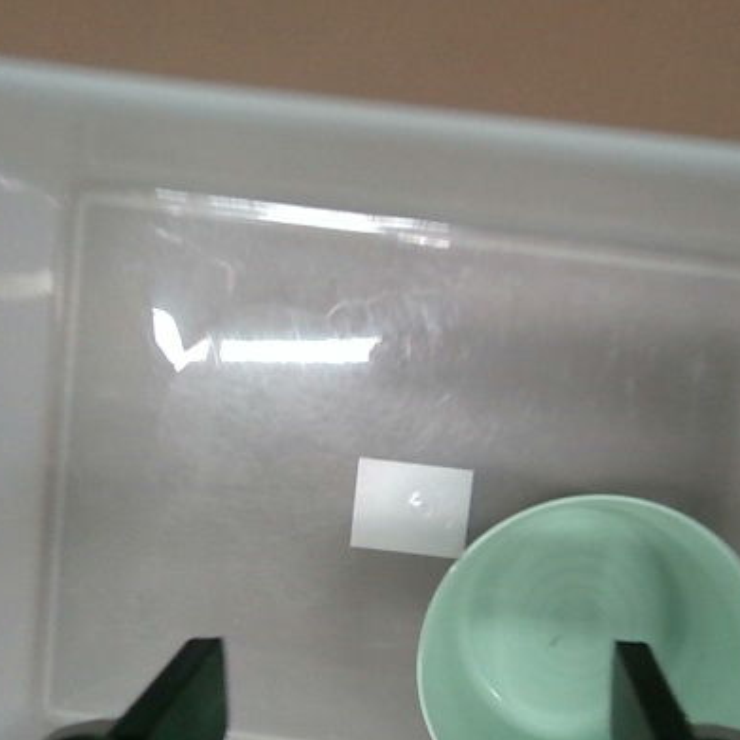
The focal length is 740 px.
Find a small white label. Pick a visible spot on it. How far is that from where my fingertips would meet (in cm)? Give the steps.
Where the fingertips would meet: at (417, 692), depth ≈ 16.4 cm
Small white label: at (409, 506), depth ≈ 28.7 cm
Ahead = object depth - fingertip depth = 28.7 - 16.4 = 12.3 cm
Right of the fingertips ≈ -1.1 cm
Down from the fingertips ≈ -2.7 cm
Total distance = √(ahead² + right² + down²) = √(12.3² + (-1.1)² + (-2.7)²) = 12.6 cm
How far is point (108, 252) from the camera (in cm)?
27.8
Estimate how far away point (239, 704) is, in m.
0.294
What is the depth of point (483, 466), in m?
0.285
